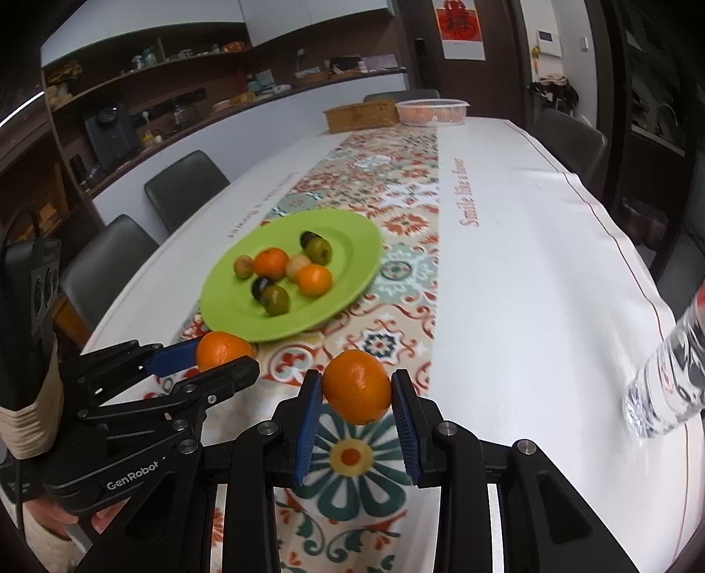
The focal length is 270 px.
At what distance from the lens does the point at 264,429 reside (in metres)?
0.075

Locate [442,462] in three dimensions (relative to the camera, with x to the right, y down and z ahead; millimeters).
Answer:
(25, 46, 67)

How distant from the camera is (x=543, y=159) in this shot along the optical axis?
0.444m

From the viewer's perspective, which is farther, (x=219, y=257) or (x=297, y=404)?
(x=219, y=257)

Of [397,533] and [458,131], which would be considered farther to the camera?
[458,131]

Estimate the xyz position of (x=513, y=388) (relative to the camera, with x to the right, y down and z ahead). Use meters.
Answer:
(0.113, 0.061, 0.167)

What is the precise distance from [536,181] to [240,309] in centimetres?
50.8

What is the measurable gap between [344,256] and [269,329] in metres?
0.119

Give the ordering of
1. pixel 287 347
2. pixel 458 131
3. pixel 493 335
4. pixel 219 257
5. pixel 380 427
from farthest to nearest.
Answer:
pixel 458 131 → pixel 219 257 → pixel 287 347 → pixel 493 335 → pixel 380 427

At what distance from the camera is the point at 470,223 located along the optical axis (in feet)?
1.016

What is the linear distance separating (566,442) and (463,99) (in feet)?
7.902

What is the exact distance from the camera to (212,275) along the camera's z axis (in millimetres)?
312

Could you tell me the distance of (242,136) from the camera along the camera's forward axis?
4.127 feet

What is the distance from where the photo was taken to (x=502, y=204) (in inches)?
13.04

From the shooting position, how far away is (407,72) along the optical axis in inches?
53.37

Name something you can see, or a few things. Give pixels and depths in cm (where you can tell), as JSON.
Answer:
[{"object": "plate", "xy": [352, 247], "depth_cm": 29.8}, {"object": "water bottle", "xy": [670, 378]}]

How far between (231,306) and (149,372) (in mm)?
148

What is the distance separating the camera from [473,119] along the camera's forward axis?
2.598 ft
